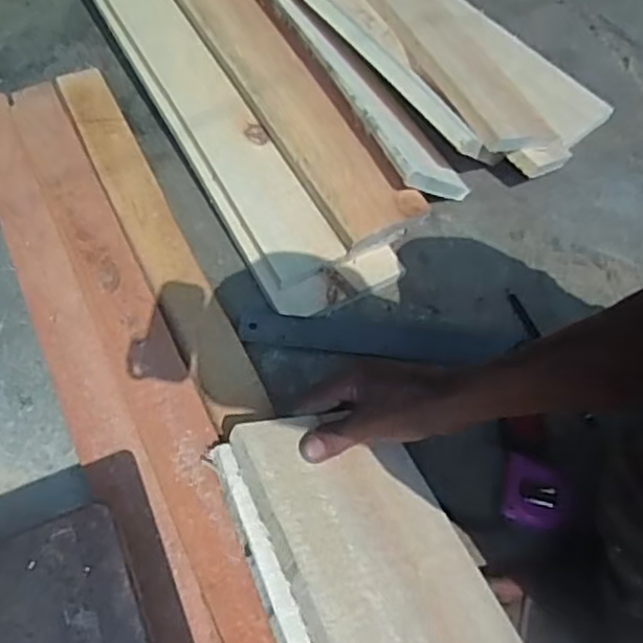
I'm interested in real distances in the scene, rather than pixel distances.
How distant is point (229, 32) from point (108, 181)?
231 millimetres

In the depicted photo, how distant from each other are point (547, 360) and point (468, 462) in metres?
0.180

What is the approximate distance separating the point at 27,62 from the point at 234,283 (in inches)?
19.07

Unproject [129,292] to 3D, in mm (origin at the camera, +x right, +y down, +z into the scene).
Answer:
(-194, -31, 650)

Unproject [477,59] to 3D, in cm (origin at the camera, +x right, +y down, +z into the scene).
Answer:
(18.3, -32.2, 81.9)

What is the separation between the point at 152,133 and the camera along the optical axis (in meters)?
0.849

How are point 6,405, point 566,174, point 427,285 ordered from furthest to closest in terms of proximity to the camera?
point 566,174
point 427,285
point 6,405

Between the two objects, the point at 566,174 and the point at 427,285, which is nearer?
the point at 427,285

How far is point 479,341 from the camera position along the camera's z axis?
2.345ft

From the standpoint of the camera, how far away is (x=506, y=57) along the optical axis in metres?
0.861

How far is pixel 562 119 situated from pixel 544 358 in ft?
1.485

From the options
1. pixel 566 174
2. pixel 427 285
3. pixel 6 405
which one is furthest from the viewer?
pixel 566 174

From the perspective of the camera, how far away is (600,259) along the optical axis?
2.508ft

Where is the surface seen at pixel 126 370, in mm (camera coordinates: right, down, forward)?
(-184, 43, 609)

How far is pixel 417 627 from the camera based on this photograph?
1.545 feet

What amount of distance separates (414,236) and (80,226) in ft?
1.223

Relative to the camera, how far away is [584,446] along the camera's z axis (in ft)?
2.066

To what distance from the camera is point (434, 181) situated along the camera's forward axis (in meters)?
0.738

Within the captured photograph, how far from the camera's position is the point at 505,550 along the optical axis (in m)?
0.602

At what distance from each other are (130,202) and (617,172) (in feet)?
1.919

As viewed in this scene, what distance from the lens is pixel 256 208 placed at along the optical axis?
71.9 centimetres

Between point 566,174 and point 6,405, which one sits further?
point 566,174
